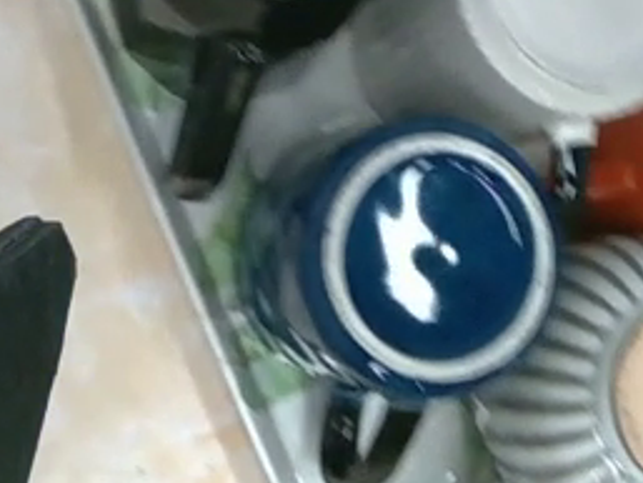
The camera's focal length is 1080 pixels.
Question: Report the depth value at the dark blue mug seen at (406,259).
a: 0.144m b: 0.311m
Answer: b

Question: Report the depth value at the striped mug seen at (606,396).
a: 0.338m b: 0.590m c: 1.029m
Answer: a

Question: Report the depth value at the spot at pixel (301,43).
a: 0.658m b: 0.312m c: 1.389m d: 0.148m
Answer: b

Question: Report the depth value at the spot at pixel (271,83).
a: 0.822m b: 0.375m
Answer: b

